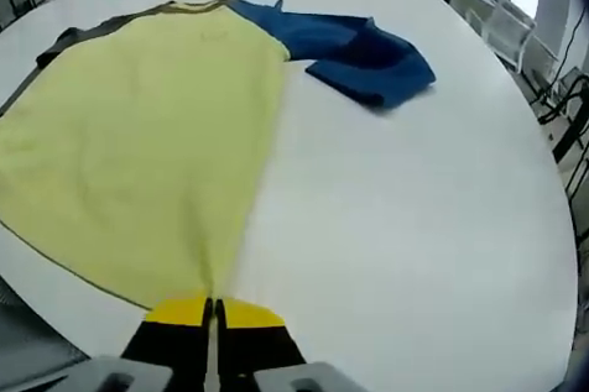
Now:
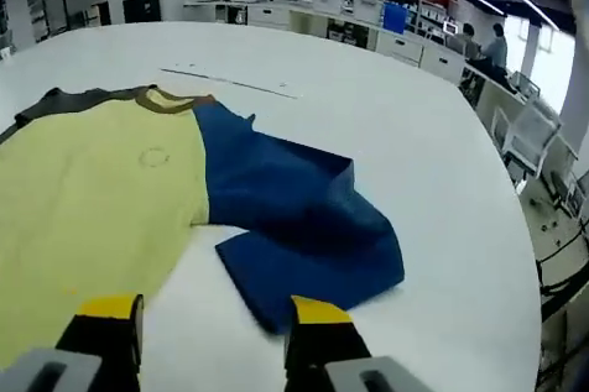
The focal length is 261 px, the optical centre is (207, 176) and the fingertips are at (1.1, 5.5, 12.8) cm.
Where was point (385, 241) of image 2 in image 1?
[412, 56]
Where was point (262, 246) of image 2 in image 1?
[335, 65]
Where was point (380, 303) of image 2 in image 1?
[422, 99]
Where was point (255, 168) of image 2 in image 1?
[301, 28]
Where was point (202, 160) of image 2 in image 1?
[258, 28]
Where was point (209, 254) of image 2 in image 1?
[303, 75]
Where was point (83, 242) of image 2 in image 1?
[191, 96]
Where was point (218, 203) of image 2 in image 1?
[291, 46]
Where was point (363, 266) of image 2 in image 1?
[403, 71]
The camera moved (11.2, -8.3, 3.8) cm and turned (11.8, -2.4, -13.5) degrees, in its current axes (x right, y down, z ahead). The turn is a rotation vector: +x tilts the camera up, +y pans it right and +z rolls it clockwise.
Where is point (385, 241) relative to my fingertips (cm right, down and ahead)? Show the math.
Same point in image 1: (412, 56)
Lens distortion: too large to triangulate
Depth by eye ≈ 16.2 cm
Right of the camera ≈ 13.6 cm
Down from the camera ≈ 5.0 cm
Offset = (right, down, depth) - fingertips = (13.6, 5.0, 16.2) - (1.1, 5.5, 12.8) = (12.5, -0.5, 3.4) cm
Between the fingers? no
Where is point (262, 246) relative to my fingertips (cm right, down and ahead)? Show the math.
Same point in image 1: (335, 65)
Lens distortion: too large to triangulate
Depth by eye ≈ 18.8 cm
Right of the camera ≈ 4.1 cm
Down from the camera ≈ 5.3 cm
Offset = (right, down, depth) - fingertips = (4.1, 5.3, 18.8) - (1.1, 5.5, 12.8) = (3.0, -0.2, 6.0) cm
Between the fingers? no
